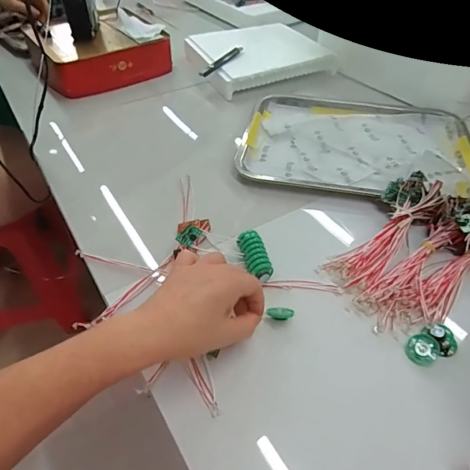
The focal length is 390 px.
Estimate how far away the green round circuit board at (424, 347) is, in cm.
38.0
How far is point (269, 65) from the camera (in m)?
0.789
